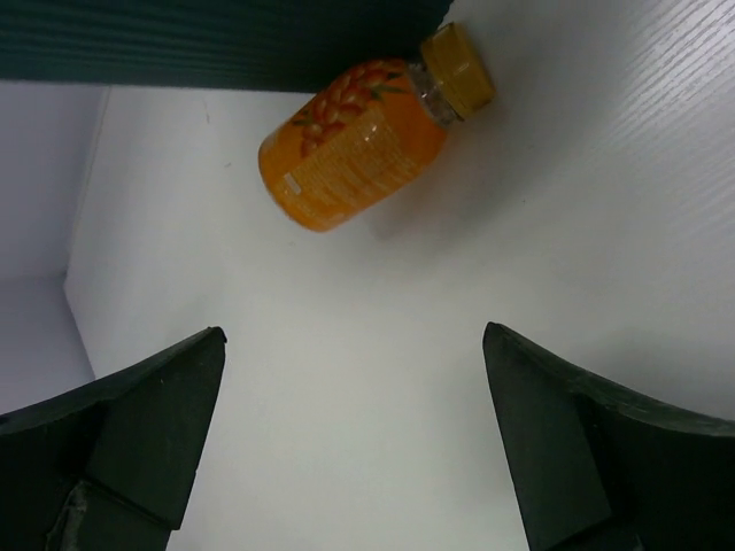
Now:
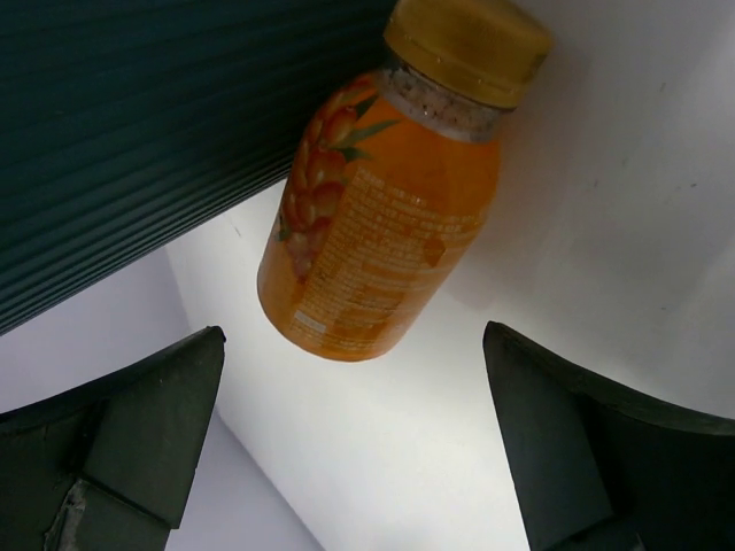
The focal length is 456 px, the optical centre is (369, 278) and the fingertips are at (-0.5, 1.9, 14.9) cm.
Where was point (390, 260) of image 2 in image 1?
[364, 165]
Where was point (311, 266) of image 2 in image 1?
[315, 148]
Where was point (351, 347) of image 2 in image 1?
[308, 213]
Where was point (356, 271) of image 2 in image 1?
[341, 162]
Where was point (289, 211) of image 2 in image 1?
[317, 110]
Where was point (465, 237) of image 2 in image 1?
[408, 175]
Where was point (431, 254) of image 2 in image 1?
[386, 174]
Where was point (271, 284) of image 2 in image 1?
[277, 150]
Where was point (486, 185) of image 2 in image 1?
[431, 152]
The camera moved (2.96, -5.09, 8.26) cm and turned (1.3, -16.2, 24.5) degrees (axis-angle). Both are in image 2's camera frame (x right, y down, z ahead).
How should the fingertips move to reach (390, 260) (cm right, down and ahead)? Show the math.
Match in image 1: (364, 165)
Lens distortion: small
Without the rotation = (364, 165) rotated by (-1.3, 16.2, -24.5) degrees = (446, 158)
Shift in y = 158 − 260 = -102 px
Pixels from centre = 158 − 278 = -120 px
Depth = (focal length × move down − pixels from centre × move ahead) ÷ shift = (456 × (-5.09) − (-120) × 8.26) ÷ (-102) = (-2321.04 − (-991.2)) ÷ (-102) = -1329.84 ÷ (-102) = 13.0 cm
Right of the camera = (x − centre x) × depth ÷ focal length = (390 − 369) × 13.0 ÷ 456 = 0.6 cm
Down from the camera = (y − centre y) × depth ÷ focal length = (260 − 278) × 13.0 ÷ 456 = -0.5 cm
Offset = (right, down, depth) − fingertips = (0.6, -0.5, 13.0) − (-0.5, 1.9, 14.9) = (1.1, -2.4, -1.9) cm
If I closed now, would that point be between the fingertips? no
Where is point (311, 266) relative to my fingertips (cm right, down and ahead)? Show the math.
Match in image 1: (315, 148)
Lens distortion: small
Without the rotation = (315, 148) rotated by (-1.3, 16.2, -24.5) degrees = (394, 167)
Shift in y = 167 − 266 = -99 px
Pixels from centre = 167 − 278 = -111 px
Depth = (focal length × move down − pixels from centre × move ahead) ÷ shift = (456 × (-5.09) − (-111) × 8.26) ÷ (-99) = (-2321.04 − (-916.86)) ÷ (-99) = -1404.18 ÷ (-99) = 14.2 cm
Right of the camera = (x − centre x) × depth ÷ focal length = (311 − 369) × 14.2 ÷ 456 = -1.8 cm
Down from the camera = (y − centre y) × depth ÷ focal length = (266 − 278) × 14.2 ÷ 456 = -0.4 cm
Offset = (right, down, depth) − fingertips = (-1.8, -0.4, 14.2) − (-0.5, 1.9, 14.9) = (-1.3, -2.3, -0.7) cm
If I closed now, would that point be between the fingertips? no
